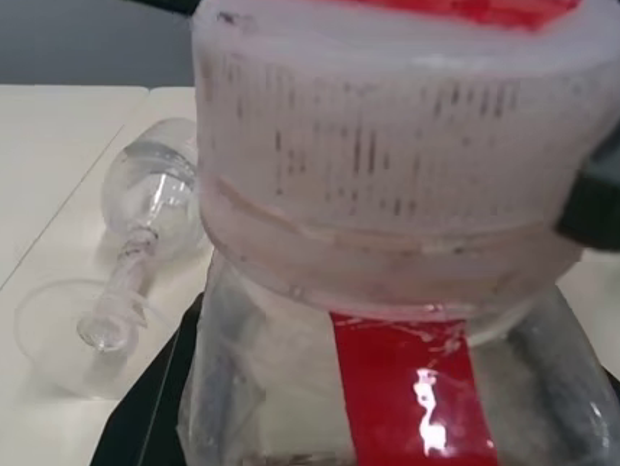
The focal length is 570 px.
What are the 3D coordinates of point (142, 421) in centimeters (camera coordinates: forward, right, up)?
(6.5, -1.9, -2.2)

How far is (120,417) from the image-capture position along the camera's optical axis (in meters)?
0.066

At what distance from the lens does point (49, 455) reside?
9.66 inches

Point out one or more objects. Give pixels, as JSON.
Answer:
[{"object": "wine glass", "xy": [132, 240]}]

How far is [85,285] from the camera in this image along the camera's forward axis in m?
0.334

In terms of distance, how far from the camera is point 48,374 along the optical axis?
0.923ft

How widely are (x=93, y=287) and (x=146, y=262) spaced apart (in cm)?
3.4

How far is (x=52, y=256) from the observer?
361 mm

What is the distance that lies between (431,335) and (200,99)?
0.035m

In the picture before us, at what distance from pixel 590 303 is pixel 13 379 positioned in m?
0.315

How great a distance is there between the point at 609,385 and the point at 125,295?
28.4cm

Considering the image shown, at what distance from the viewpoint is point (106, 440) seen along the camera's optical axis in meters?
0.065

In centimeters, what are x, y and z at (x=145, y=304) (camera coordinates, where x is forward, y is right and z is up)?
(31.7, -9.0, -4.0)

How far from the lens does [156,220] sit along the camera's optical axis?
1.138 feet

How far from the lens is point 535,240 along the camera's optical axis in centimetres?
5.8
